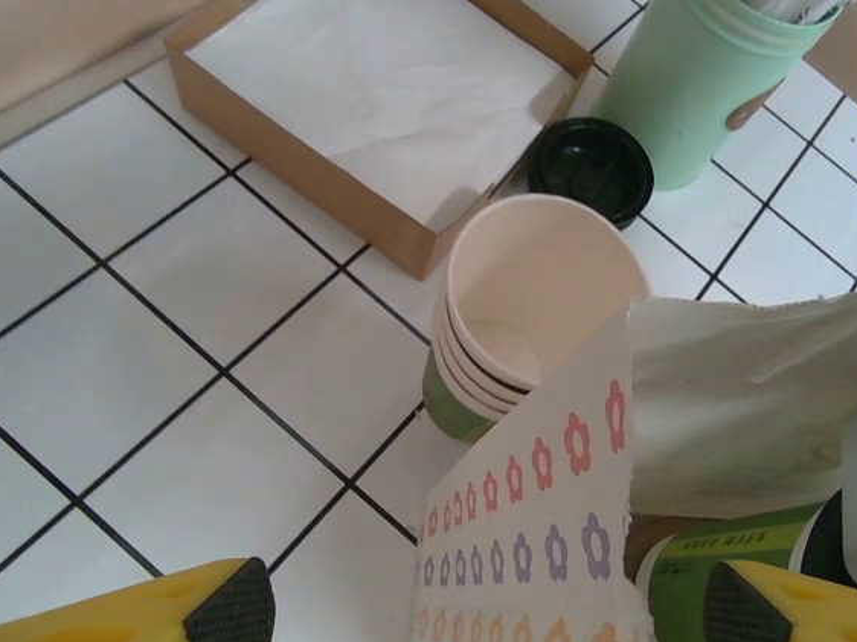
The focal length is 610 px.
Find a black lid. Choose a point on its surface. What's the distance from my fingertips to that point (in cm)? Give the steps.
Where the fingertips would meet: pixel (489, 589), depth ≈ 9.4 cm
Black lid: pixel (586, 160), depth ≈ 45.0 cm
Ahead = object depth − fingertip depth = 45.0 − 9.4 = 35.6 cm
Right of the fingertips ≈ 7.8 cm
Down from the fingertips ≈ -19.0 cm
Distance = √(ahead² + right² + down²) = √(35.6² + 7.8² + (-19.0)²) = 41.1 cm
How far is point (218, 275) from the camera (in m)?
0.374
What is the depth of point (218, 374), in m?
0.354
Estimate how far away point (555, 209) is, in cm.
25.8
